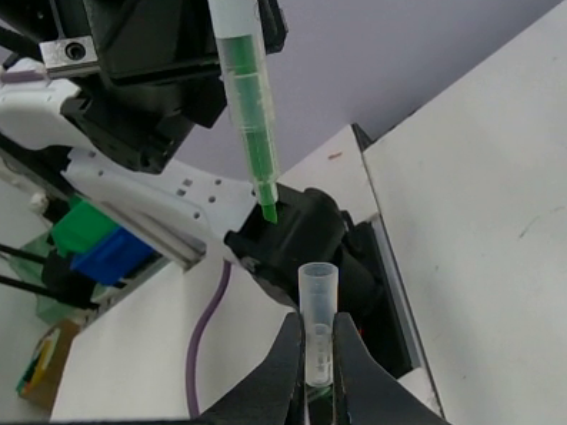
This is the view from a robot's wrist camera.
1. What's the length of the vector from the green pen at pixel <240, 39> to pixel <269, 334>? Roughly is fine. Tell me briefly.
513 millimetres or so.
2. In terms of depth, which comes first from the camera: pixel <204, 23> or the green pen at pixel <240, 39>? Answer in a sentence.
The green pen at pixel <240, 39> is closer to the camera.
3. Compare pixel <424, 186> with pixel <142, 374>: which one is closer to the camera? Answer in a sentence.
Pixel <424, 186> is closest.
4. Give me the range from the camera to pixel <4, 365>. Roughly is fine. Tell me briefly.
Depth: 2490 millimetres.
